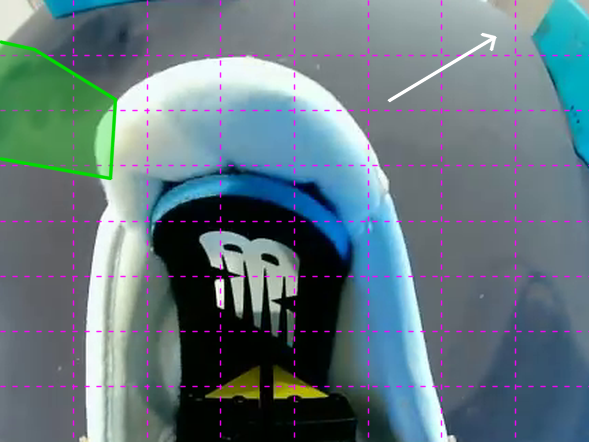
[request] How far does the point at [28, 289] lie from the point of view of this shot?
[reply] Along the camera's viewing axis, the point at [28, 289] is 13 centimeters out.
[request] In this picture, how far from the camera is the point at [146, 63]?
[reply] The z-distance from the camera to the point at [146, 63] is 20 centimeters.
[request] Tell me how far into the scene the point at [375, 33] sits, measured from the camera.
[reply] Relative to the camera, the point at [375, 33] sits at a depth of 22 centimeters.
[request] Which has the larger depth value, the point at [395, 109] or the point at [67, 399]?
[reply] Comparing the point at [67, 399] and the point at [395, 109], the more distant object is the point at [395, 109].
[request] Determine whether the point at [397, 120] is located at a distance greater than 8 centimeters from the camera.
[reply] yes
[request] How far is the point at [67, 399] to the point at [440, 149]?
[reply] The direct distance between the point at [67, 399] and the point at [440, 149] works out to 29 centimeters.
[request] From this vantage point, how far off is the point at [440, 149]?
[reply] The depth at the point at [440, 149] is 18 centimeters.
